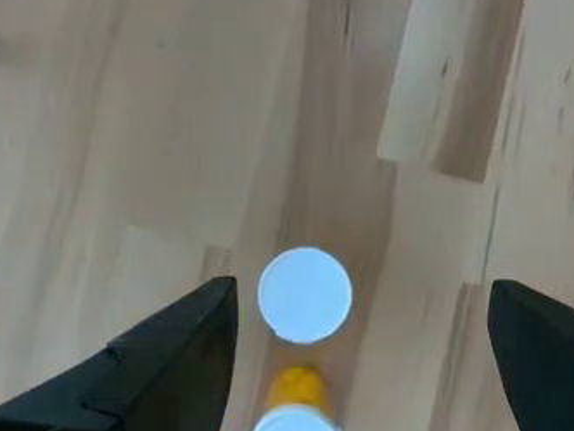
1. Does a 1 cm opening suffice to grasp the white cap at (306,293) across its width?
No
2. Depth of the white cap at (306,293) from the viewer? Reply in plain English.
That's 15.1 cm.
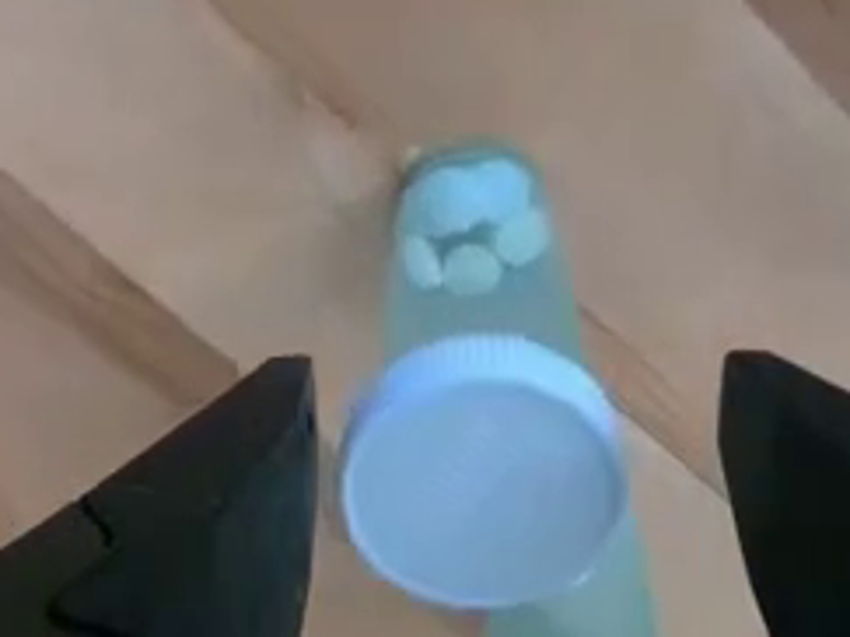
3. Depth of the white cap at (487,498) from the viewer? Reply in plain English.
That's 10.1 cm.
